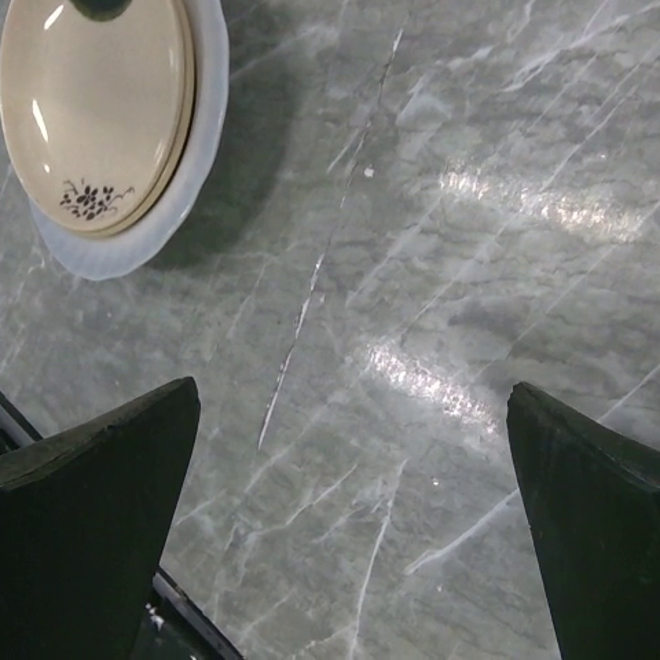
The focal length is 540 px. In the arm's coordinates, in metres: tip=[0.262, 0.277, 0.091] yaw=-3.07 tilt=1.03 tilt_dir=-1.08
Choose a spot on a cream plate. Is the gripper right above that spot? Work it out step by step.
Cream plate: at (92, 90)
Going straight down, the gripper lands at: (469, 378)
Error right in the picture ≈ -0.202 m
Error up in the picture ≈ 0.153 m
Picture right, in the arm's axes = (cos(yaw), sin(yaw)) = (cos(-3.07), sin(-3.07)) = (-0.997, -0.072)
Picture up, in the arm's axes = (-sin(yaw), cos(yaw)) = (0.072, -0.997)
Move = error right * picture right + error up * picture up = -0.202 * (-0.997, -0.072) + 0.153 * (0.072, -0.997) = (0.212, -0.138) m
New position = tip + move = (0.262, 0.277) + (0.212, -0.138) = (0.474, 0.139) m
Distance to move = sqrt(0.212^2 + (-0.138)^2) = 0.253 m
Lined up (within 0.02 m)? 0.253 >= 0.02, so no
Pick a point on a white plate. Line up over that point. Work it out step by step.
White plate: at (112, 257)
Going straight down, the gripper lands at: (469, 378)
Error right in the picture ≈ -0.182 m
Error up in the picture ≈ 0.058 m
Picture right, in the arm's axes = (cos(yaw), sin(yaw)) = (cos(-3.07), sin(-3.07)) = (-0.997, -0.072)
Picture up, in the arm's axes = (-sin(yaw), cos(yaw)) = (0.072, -0.997)
Move = error right * picture right + error up * picture up = -0.182 * (-0.997, -0.072) + 0.058 * (0.072, -0.997) = (0.186, -0.045) m
New position = tip + move = (0.262, 0.277) + (0.186, -0.045) = (0.448, 0.232) m
Distance to move = sqrt(0.186^2 + (-0.045)^2) = 0.191 m
Lined up before the move (within 0.02 m)? 0.191 >= 0.02, so no
